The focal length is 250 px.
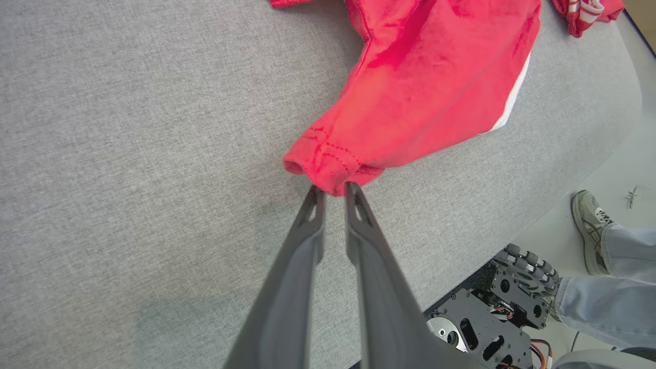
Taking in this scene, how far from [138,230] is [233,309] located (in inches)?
2.89

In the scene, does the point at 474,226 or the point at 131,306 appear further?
the point at 474,226

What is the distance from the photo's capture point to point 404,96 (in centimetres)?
14.4

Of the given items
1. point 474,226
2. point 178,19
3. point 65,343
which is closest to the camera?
point 65,343

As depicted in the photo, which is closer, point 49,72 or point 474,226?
point 49,72

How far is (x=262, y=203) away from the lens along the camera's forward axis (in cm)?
16.3

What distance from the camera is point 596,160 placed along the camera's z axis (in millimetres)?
328

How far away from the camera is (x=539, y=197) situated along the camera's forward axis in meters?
0.269

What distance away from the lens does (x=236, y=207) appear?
158 millimetres

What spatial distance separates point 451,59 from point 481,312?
53.4cm

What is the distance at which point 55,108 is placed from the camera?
0.437 ft

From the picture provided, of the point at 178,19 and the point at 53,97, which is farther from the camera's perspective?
the point at 178,19

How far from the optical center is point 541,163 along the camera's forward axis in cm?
27.2

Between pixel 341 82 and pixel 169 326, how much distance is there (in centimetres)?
19.5

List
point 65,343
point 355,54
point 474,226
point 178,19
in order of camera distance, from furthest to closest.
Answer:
point 474,226
point 355,54
point 178,19
point 65,343

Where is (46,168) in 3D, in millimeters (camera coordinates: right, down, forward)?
(-152, -4, 129)

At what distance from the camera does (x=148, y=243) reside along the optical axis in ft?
0.464

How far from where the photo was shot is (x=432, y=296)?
21.1cm

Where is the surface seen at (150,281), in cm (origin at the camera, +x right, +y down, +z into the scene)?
(-10.1, 6.0, 14.0)

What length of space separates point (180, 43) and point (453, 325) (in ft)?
1.876

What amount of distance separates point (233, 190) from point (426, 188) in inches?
5.90

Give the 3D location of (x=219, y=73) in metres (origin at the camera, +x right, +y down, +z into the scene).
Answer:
(-0.071, -0.067, 0.163)

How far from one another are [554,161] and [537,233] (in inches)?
23.72
